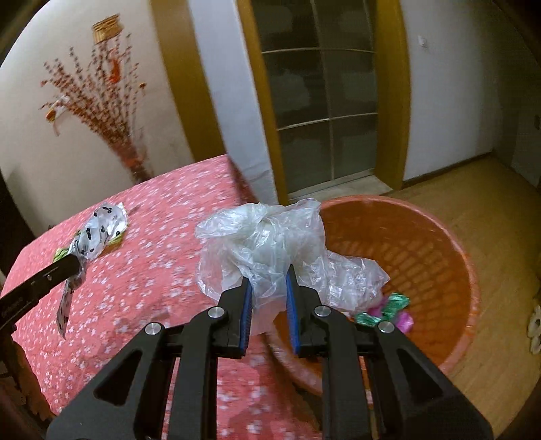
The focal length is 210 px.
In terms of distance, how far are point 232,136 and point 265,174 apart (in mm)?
268

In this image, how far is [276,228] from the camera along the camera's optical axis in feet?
0.415

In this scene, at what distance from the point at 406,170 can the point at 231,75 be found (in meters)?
1.416

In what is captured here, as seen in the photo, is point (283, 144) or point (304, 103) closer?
point (304, 103)

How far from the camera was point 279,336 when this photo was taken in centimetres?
17.2

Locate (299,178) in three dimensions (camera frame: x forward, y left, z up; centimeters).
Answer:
(149.8, -21.5, 30.6)

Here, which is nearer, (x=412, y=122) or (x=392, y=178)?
(x=412, y=122)

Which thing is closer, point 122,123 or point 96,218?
point 96,218

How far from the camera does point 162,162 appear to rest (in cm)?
88.4

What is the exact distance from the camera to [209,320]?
7.1cm

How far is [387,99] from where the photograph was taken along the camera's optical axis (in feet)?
3.653

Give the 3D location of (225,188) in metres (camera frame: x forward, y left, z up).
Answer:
(0.370, 0.081, 0.059)

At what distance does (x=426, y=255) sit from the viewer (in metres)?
0.251

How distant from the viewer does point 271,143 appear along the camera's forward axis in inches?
38.14

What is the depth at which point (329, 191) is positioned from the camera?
156.5cm

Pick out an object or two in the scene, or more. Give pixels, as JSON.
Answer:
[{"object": "crumpled clear plastic bag", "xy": [264, 244]}, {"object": "orange basket", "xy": [456, 270]}]

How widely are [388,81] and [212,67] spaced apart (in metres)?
1.149

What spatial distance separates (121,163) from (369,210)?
2.276 ft
